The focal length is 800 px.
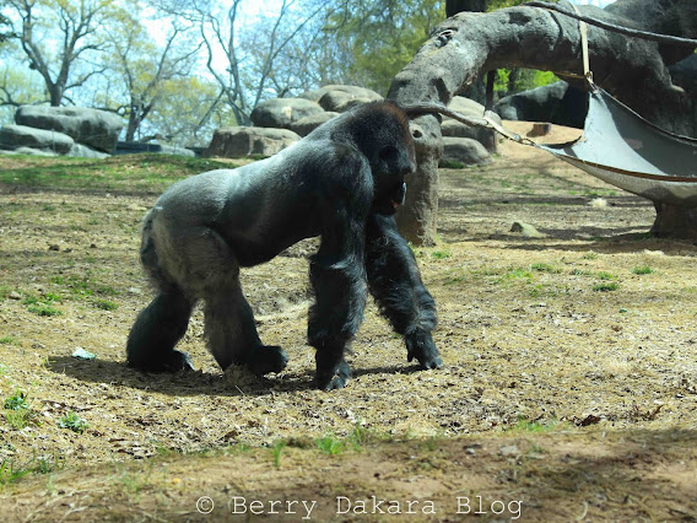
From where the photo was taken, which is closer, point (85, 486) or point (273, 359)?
point (85, 486)

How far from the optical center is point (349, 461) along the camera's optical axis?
2776 mm

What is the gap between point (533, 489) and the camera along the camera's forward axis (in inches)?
97.5

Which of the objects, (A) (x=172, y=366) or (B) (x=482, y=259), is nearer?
(A) (x=172, y=366)

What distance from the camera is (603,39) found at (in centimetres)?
976

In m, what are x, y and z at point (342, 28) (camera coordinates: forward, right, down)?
(29.18, -0.20, -8.47)

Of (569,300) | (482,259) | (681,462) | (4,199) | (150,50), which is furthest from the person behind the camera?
(150,50)

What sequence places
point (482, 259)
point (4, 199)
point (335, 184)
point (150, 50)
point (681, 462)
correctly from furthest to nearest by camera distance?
point (150, 50) > point (4, 199) > point (482, 259) > point (335, 184) > point (681, 462)

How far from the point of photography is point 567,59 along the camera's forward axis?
959cm

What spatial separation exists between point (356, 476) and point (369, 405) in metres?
1.79

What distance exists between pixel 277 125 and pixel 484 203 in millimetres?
8929

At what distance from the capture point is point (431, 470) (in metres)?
2.65

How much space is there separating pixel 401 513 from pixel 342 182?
242 cm

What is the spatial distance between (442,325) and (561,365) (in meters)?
1.27

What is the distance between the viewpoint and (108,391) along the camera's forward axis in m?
4.59

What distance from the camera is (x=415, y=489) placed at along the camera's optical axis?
2507mm

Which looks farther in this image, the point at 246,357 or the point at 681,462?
the point at 246,357

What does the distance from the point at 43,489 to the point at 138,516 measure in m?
0.48

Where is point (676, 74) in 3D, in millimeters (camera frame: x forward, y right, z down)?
(20417, 8418, -4799)

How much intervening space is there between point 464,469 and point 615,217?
11.6 metres

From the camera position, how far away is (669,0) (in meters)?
10.0

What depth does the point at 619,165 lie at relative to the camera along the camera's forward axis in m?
8.52

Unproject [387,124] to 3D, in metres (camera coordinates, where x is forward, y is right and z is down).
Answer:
(4.78, 0.23, -0.82)
